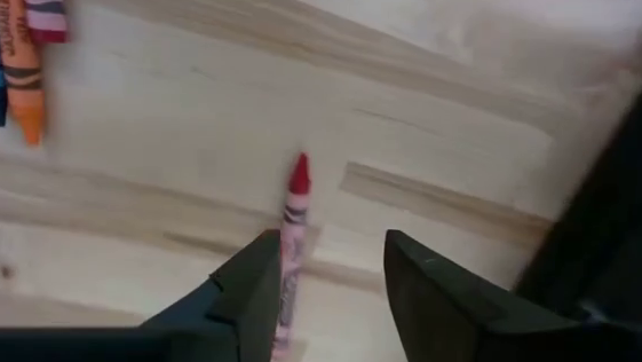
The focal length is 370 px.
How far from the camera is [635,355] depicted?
38mm

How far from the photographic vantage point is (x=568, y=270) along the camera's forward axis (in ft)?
0.50

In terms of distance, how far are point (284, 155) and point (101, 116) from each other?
61 mm

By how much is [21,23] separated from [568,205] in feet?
0.65

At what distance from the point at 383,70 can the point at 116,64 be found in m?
0.08

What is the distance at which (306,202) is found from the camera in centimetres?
13.4

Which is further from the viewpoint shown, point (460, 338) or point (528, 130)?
point (528, 130)

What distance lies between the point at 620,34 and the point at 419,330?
124mm

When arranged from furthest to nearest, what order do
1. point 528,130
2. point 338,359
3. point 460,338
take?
point 338,359 → point 528,130 → point 460,338

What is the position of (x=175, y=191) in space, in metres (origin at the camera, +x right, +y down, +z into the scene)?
(-0.052, 0.004, 0.130)

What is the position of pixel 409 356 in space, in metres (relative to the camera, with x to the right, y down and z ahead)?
(0.021, 0.043, 0.090)

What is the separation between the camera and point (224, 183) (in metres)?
0.13

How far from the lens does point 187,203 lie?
0.13 meters

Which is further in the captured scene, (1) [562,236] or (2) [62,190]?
(1) [562,236]

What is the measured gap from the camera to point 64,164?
12.0cm

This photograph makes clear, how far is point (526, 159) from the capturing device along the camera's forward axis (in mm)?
144

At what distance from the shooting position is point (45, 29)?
0.326 feet

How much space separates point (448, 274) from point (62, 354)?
6.9cm

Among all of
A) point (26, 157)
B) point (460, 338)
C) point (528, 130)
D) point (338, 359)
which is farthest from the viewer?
point (338, 359)

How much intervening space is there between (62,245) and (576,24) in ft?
0.64

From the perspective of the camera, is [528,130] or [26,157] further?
[528,130]

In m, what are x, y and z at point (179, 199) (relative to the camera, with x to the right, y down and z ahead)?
(-0.051, 0.007, 0.131)

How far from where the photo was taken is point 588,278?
15.0cm
